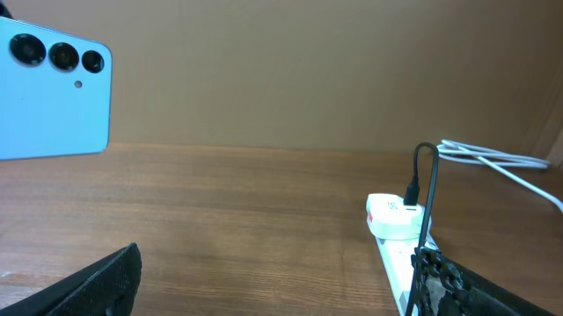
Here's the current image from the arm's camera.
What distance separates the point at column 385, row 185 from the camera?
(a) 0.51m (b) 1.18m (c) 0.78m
(a)

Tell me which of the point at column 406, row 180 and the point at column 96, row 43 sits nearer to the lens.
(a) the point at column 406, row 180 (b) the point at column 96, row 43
(b)

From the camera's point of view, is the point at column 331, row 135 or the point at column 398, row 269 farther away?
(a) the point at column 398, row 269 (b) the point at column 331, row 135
(b)

